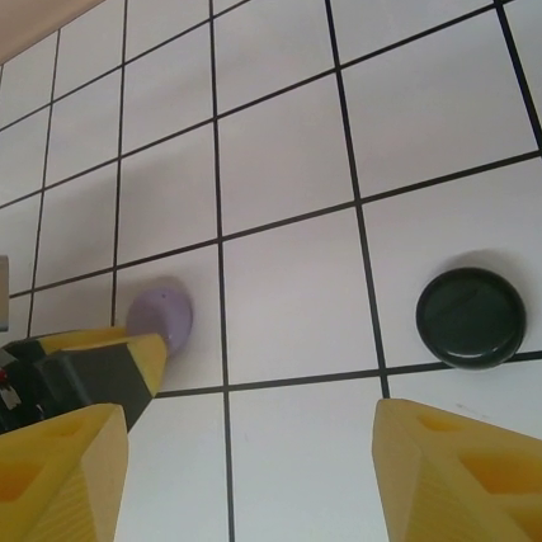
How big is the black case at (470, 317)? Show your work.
Real span: about 4.8 cm
Edges: (470, 267), (470, 368)
Span in pixels = 368 - 267 = 101 px
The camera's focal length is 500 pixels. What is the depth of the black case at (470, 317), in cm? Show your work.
Depth = focal length * real span / span in pixels = 500 * 4.8 / 101 = 23.8 cm
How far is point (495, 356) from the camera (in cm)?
22.7
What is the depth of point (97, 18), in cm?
51.5
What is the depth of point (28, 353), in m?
0.277
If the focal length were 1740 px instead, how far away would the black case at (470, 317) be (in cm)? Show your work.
Depth = focal length * real span / span in pixels = 1740 * 4.8 / 101 = 82.7 cm
